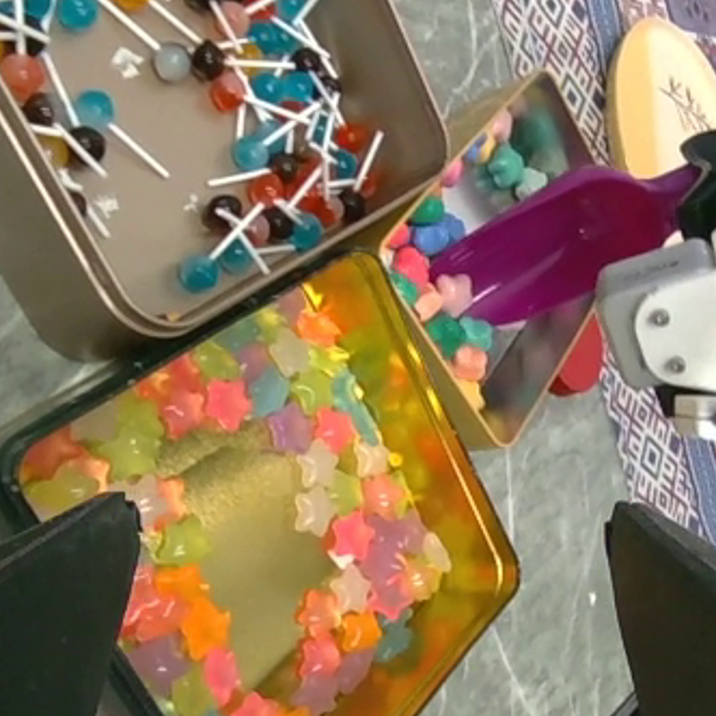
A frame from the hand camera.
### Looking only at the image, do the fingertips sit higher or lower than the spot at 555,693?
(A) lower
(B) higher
(B)

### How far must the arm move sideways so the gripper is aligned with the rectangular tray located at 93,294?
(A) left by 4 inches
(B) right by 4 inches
(A)

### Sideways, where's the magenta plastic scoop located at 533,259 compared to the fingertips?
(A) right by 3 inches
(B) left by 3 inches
(A)

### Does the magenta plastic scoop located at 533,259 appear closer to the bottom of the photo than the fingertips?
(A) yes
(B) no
(B)

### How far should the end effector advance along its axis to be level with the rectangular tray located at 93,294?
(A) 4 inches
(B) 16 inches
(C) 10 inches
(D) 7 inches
(A)

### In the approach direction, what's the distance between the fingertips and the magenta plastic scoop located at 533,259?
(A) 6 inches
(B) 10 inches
(B)

